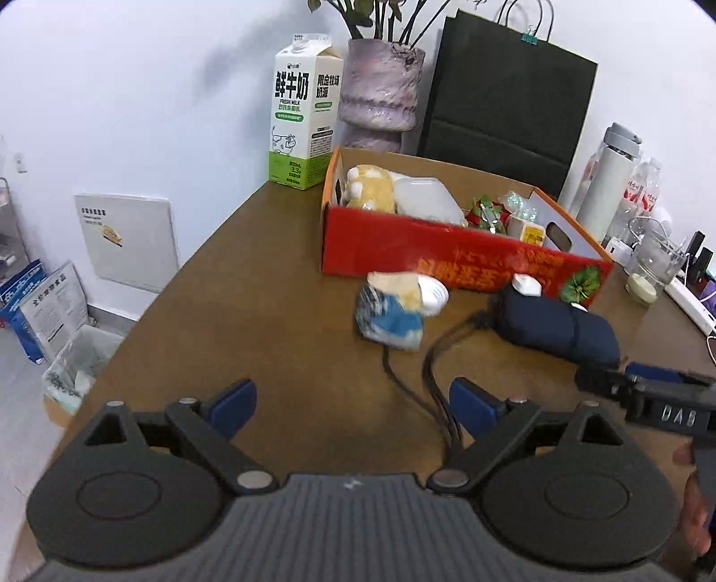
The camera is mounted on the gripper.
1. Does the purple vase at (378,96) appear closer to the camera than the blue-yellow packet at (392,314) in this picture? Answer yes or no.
No
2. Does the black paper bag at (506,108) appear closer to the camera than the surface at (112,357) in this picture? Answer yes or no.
No
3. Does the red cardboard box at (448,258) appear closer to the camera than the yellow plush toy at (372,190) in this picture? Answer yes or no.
Yes
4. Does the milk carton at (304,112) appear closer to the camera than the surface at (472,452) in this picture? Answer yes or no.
No
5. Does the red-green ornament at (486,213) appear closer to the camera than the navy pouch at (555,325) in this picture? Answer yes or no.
No
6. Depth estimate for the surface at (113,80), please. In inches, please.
Relative to the camera, the surface at (113,80) sits at a depth of 21.0 inches.
